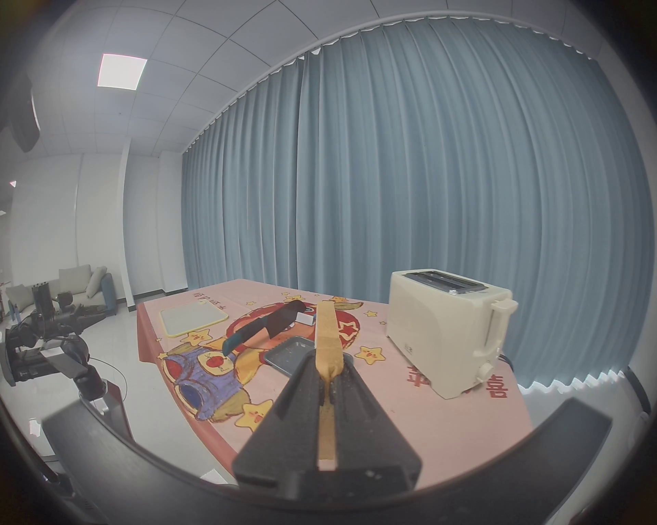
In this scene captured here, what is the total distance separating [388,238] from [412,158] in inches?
19.68

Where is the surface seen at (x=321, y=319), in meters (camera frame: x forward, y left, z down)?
(0.112, 0.004, 0.037)

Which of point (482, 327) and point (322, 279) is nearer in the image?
point (482, 327)

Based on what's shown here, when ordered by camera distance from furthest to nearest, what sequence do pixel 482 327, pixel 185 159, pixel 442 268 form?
1. pixel 185 159
2. pixel 442 268
3. pixel 482 327

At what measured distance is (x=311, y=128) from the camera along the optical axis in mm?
1182

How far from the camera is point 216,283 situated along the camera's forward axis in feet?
7.303

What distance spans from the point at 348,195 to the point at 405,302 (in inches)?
37.41

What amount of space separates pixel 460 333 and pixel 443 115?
1202mm

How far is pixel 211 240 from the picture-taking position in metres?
2.157

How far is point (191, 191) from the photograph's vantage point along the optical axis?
2440 millimetres

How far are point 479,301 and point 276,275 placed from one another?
1509 millimetres

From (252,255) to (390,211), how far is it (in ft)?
4.517

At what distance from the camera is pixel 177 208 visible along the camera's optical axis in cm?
275.0

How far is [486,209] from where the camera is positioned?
2.419 ft

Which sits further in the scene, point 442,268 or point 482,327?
point 442,268

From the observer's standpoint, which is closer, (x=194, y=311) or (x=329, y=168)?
(x=194, y=311)

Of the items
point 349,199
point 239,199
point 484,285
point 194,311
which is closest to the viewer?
point 484,285

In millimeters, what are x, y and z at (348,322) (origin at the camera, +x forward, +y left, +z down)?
(484, -60, 169)

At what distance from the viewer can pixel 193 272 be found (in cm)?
269.5

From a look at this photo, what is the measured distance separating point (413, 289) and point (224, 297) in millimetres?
715

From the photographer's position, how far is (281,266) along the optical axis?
1.500 meters

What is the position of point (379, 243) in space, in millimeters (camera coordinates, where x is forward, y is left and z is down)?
(1064, -318, -113)

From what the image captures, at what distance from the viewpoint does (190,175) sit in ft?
8.082
